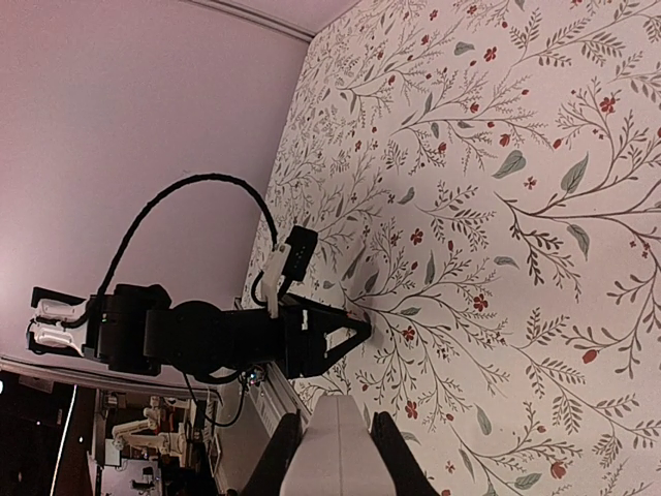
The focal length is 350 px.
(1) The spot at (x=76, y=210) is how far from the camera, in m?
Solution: I'd estimate 0.684 m.
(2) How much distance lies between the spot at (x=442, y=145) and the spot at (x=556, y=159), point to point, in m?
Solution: It comes to 0.132 m.
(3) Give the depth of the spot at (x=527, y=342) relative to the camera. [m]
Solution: I'd estimate 0.218 m.
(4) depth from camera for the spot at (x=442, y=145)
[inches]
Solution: Somewhere near 13.2 in.
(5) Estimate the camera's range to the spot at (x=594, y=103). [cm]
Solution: 19.1 cm, roughly.
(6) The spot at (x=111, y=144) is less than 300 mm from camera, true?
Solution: No.
